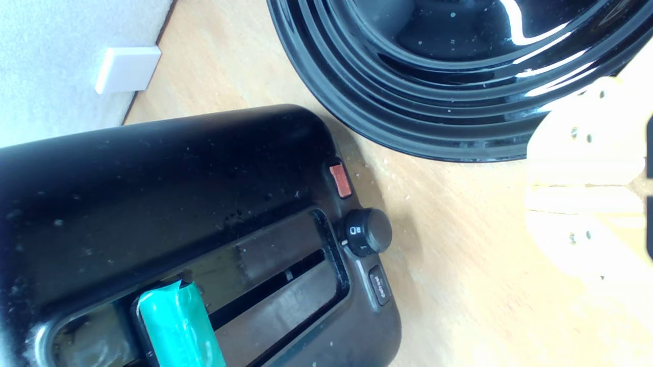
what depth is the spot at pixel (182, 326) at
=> 181 mm
